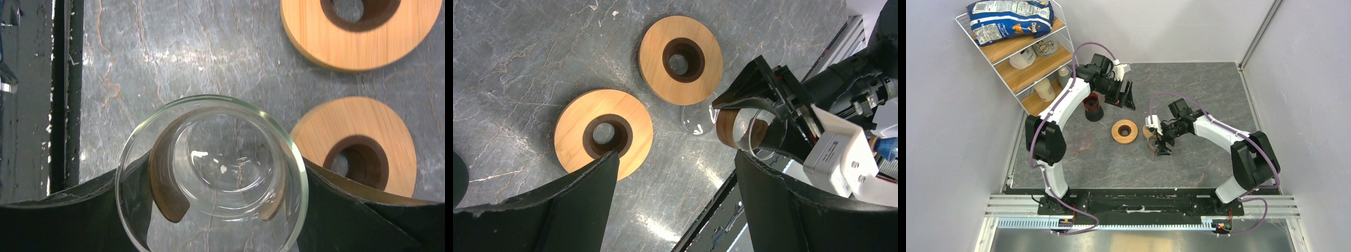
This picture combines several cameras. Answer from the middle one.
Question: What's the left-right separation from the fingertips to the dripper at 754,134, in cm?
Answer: My estimate is 9.0 centimeters to the right.

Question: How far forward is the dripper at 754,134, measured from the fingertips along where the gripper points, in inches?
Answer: 3.1 inches or so.

